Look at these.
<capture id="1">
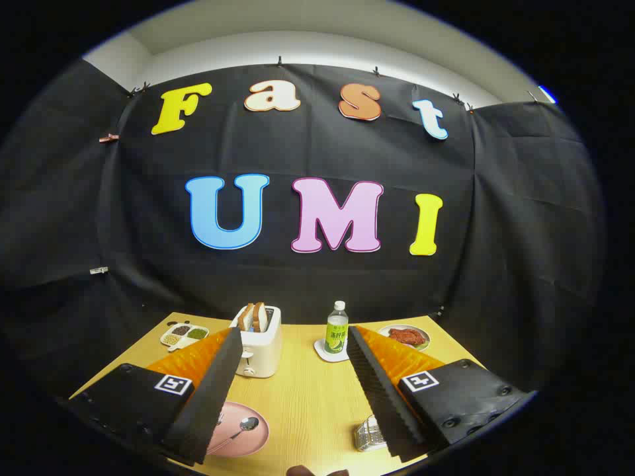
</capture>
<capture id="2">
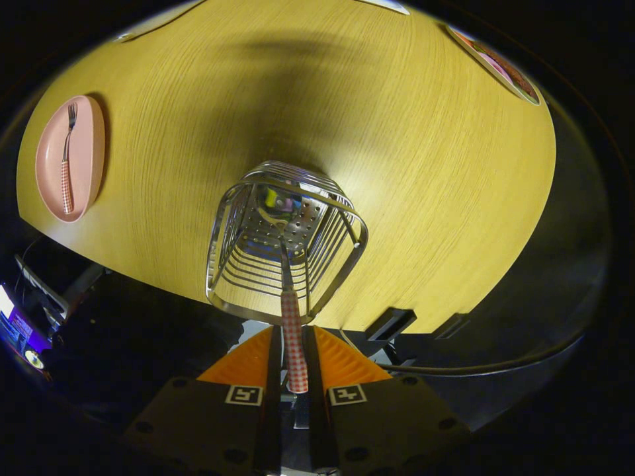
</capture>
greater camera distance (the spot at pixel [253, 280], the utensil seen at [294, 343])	the spot at pixel [253, 280]
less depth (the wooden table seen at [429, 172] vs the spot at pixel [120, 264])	the wooden table seen at [429, 172]
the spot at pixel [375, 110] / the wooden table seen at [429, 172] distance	9 centimeters
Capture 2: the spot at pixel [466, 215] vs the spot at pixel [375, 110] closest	the spot at pixel [375, 110]
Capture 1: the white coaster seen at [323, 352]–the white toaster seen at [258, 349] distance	26 centimeters
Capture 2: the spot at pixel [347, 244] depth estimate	22 centimeters
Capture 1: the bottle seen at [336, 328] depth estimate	58 centimeters
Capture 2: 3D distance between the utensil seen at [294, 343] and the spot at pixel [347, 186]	15 centimeters
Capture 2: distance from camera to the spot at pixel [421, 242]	23 centimeters
